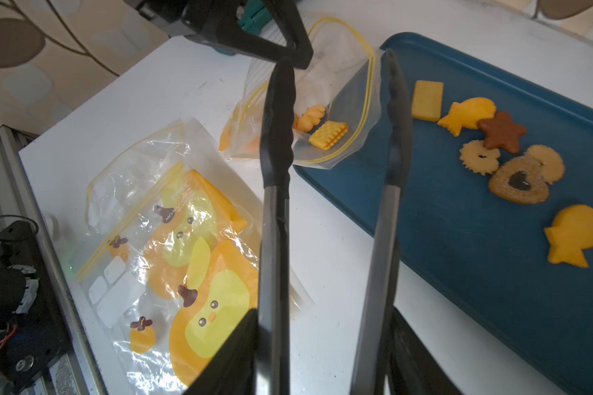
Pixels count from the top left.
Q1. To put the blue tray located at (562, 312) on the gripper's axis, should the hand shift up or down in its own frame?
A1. down

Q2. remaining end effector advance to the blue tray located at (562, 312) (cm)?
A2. about 8.3 centimetres

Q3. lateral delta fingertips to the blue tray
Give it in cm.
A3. right by 22.6 centimetres

